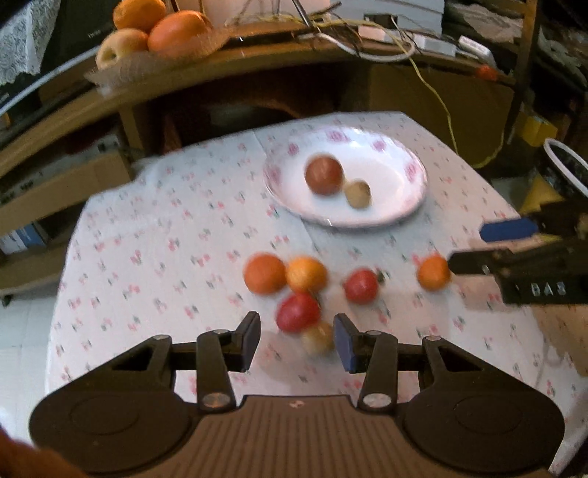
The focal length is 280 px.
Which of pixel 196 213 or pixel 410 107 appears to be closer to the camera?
pixel 196 213

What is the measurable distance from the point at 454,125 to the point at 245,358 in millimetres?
612

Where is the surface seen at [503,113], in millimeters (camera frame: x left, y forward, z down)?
(-531, 475, -360)

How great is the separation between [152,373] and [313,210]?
0.236m

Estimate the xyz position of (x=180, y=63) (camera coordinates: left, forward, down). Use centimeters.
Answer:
(15.8, 28.4, -26.4)

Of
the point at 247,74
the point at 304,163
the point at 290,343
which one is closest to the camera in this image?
the point at 290,343

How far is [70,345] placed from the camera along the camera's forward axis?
19.2 centimetres

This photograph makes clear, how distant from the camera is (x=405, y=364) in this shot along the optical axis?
9.2 centimetres

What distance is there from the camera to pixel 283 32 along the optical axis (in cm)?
37.4

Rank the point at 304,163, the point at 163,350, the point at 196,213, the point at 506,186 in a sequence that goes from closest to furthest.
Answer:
the point at 163,350
the point at 196,213
the point at 304,163
the point at 506,186

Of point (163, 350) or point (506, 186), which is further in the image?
point (506, 186)

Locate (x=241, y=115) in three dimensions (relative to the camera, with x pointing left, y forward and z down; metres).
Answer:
(0.097, 0.441, -0.252)

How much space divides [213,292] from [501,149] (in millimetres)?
899

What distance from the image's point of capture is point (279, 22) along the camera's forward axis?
0.427 metres

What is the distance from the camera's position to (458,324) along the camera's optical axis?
20.0 cm

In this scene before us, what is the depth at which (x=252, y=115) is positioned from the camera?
17.30 inches

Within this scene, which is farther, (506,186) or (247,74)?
(506,186)

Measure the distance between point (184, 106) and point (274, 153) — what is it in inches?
9.17

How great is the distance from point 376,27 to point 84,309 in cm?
75.7

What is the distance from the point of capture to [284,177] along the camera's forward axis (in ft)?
0.997

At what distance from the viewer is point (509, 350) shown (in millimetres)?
176

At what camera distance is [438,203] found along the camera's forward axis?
288mm

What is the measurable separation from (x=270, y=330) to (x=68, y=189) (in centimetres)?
39.0
